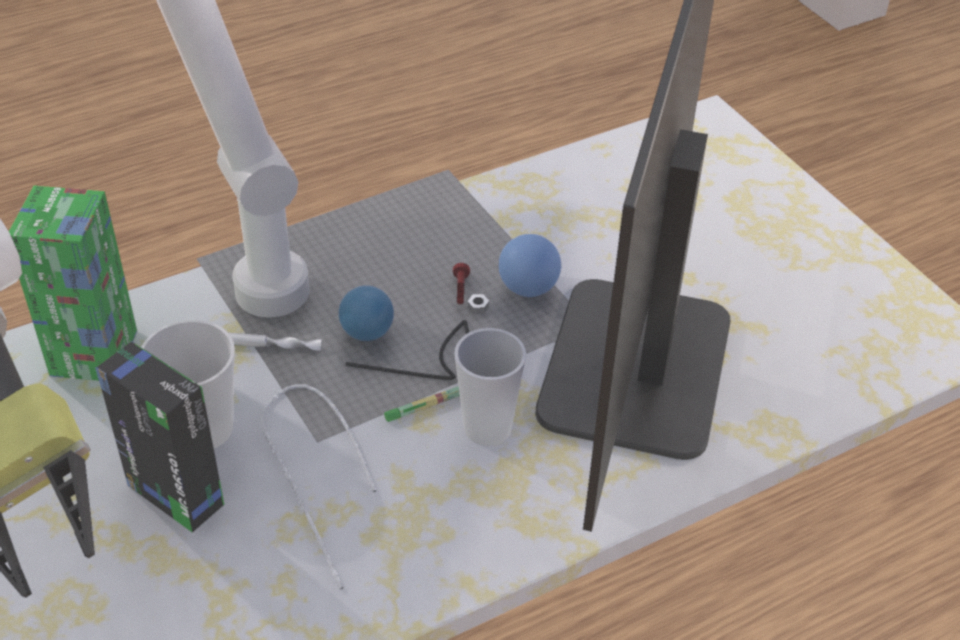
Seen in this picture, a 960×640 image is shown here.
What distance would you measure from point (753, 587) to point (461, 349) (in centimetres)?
95.2

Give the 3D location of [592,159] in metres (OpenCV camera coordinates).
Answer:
(0.135, -0.193, 1.580)

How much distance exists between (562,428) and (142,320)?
45.6cm

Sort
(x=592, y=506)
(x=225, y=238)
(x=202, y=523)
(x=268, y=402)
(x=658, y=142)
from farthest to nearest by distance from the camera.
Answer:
(x=225, y=238) → (x=268, y=402) → (x=202, y=523) → (x=592, y=506) → (x=658, y=142)

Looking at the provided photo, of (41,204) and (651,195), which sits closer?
(651,195)

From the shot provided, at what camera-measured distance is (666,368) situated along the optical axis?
1.32 m

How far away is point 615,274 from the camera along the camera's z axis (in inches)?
34.62

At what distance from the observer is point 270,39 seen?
300.7 centimetres

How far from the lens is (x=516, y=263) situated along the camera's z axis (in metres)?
1.36

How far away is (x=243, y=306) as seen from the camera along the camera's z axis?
1.38 metres

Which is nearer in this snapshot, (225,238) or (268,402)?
(268,402)

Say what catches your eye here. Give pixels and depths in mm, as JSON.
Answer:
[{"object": "ball", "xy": [366, 313], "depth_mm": 1316}, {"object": "nut", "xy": [478, 300], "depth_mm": 1395}]

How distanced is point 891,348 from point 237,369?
2.208ft

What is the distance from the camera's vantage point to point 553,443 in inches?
49.75

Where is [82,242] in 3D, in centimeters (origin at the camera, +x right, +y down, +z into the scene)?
(-35.8, -7.0, 118.2)

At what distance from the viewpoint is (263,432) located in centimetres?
126.3

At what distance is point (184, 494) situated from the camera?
3.746ft

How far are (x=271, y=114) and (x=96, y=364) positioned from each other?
5.210 ft
